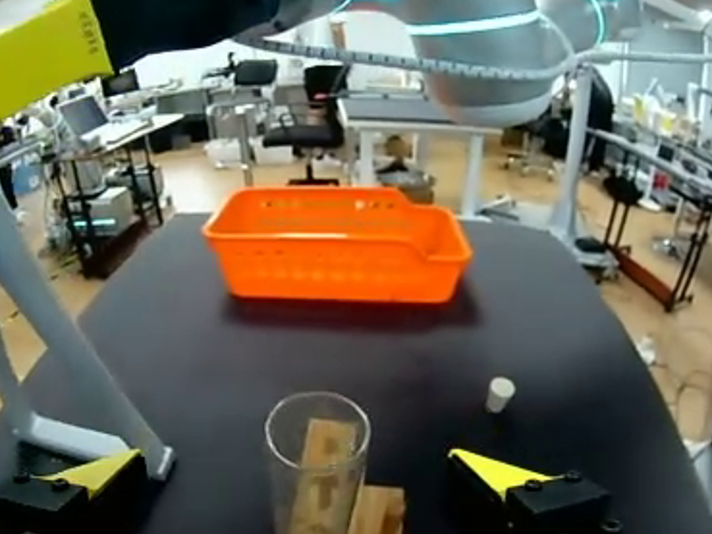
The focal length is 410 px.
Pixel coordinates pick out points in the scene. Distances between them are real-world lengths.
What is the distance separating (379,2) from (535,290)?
15.59 inches

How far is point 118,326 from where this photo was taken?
41.7 cm

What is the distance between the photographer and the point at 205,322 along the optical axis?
0.431 meters

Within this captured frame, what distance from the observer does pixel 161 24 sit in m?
0.094

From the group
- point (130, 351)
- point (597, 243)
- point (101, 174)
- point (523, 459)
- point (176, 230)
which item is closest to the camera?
point (523, 459)

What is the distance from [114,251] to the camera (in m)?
2.170

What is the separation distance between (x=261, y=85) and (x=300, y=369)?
7.517 feet

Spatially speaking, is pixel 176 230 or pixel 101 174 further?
pixel 101 174

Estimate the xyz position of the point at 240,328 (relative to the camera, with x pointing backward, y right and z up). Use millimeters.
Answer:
(-423, -123, -66)

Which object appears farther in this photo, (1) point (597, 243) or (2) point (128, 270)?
(1) point (597, 243)

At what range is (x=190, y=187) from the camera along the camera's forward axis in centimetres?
321.8

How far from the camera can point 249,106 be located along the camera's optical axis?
2112mm

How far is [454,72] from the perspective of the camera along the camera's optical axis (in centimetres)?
23.4

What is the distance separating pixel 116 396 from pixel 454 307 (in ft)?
1.200

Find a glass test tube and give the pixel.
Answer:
(313, 490)

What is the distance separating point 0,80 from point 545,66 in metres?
0.296

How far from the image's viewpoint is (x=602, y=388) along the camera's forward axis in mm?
358

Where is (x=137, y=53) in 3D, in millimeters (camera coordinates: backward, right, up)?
(-92, -58, 62)
